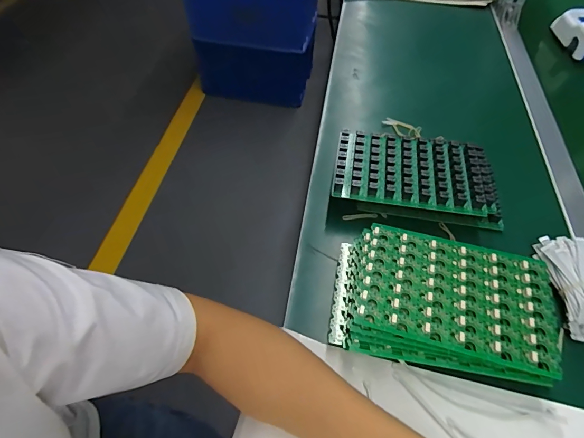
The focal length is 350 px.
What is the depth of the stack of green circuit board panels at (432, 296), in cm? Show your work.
Edge pixels: (334, 282), (562, 323)
True size ≈ 24.6 cm
Apparent size = √((562 − 334)² + (323 − 282)²) = 232 px
Distance = focal length × true size / apparent size = 350 × 24.6 / 232 = 37.1 cm
